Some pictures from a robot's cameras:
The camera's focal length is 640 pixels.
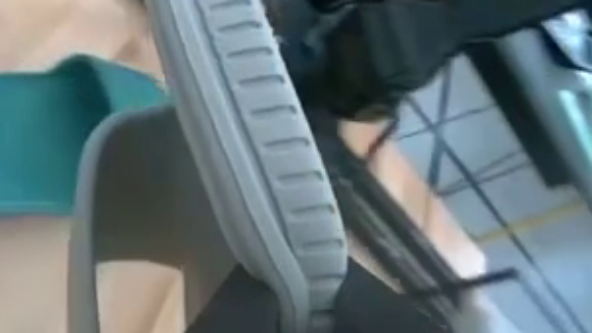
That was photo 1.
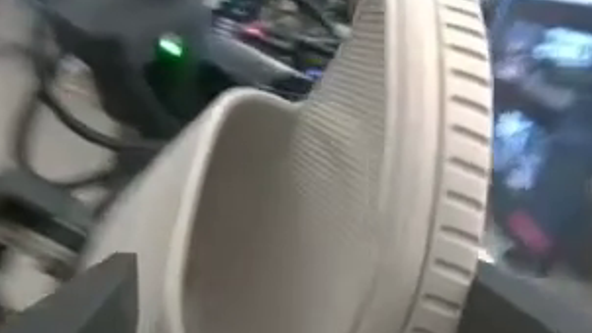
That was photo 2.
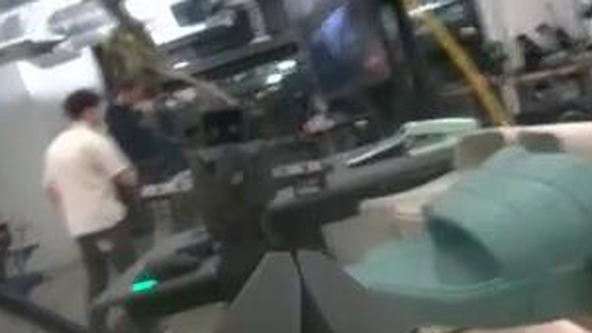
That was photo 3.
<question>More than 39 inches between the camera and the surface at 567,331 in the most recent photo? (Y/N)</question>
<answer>N.</answer>
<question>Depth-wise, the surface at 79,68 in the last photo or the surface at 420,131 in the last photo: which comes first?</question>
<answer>The surface at 420,131 in the last photo.</answer>
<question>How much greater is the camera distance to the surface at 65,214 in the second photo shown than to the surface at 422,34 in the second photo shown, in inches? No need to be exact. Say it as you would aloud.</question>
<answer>Six inches.</answer>
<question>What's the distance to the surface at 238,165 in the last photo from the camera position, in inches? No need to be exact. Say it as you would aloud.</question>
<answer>Twenty-two inches.</answer>
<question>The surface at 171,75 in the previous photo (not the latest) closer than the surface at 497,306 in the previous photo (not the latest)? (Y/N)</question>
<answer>N.</answer>
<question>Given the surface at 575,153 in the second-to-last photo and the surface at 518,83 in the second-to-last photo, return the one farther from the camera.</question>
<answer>The surface at 518,83 in the second-to-last photo.</answer>
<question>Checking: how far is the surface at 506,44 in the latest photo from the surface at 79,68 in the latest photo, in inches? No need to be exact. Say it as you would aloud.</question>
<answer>One hundred forty-four inches.</answer>
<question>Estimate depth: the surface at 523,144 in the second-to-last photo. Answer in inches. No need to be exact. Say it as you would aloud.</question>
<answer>Thirty-nine inches.</answer>
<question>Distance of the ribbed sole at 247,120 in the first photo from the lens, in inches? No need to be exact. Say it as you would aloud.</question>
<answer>Four inches.</answer>
